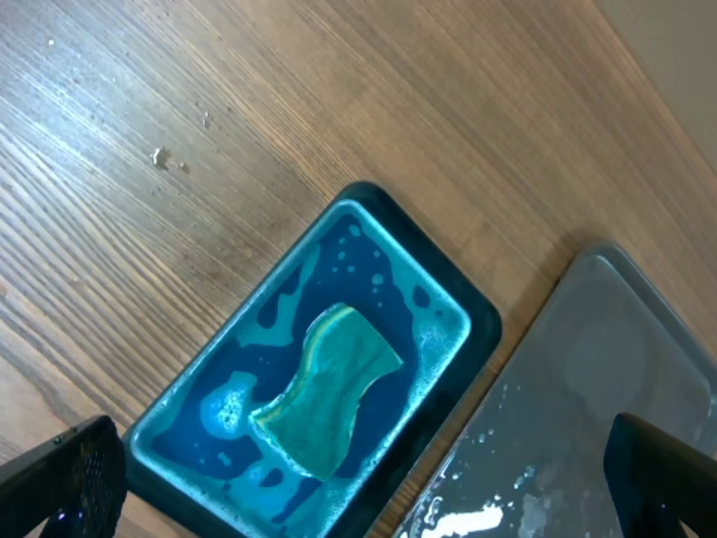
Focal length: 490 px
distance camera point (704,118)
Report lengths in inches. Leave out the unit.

21.5

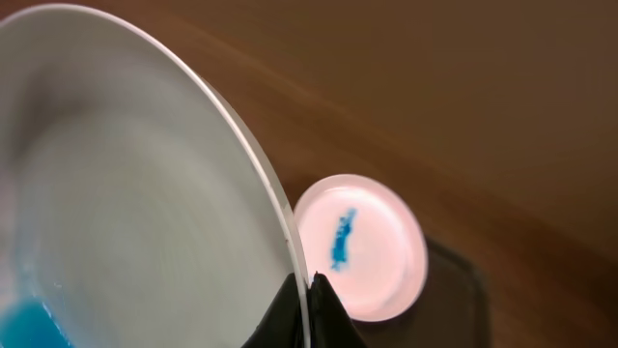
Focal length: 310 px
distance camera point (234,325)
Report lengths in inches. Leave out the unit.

4.5

